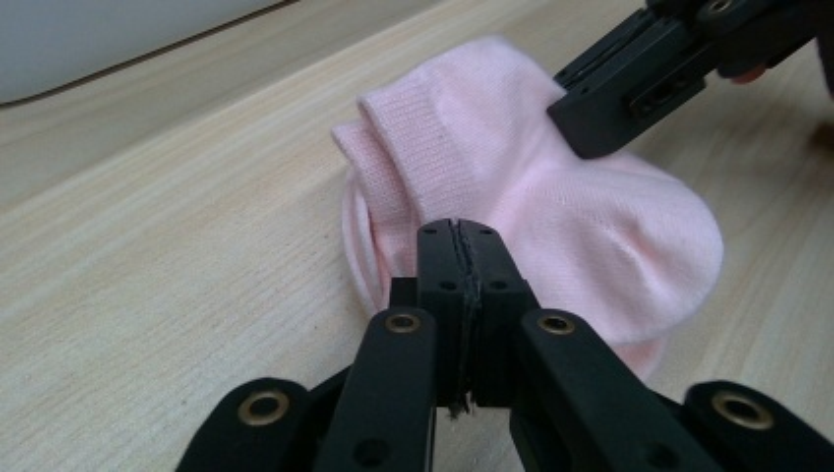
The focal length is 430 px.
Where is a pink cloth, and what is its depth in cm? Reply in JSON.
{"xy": [455, 150], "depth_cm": 10.3}
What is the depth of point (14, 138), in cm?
13.9
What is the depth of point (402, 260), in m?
0.108
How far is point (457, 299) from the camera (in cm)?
6.8
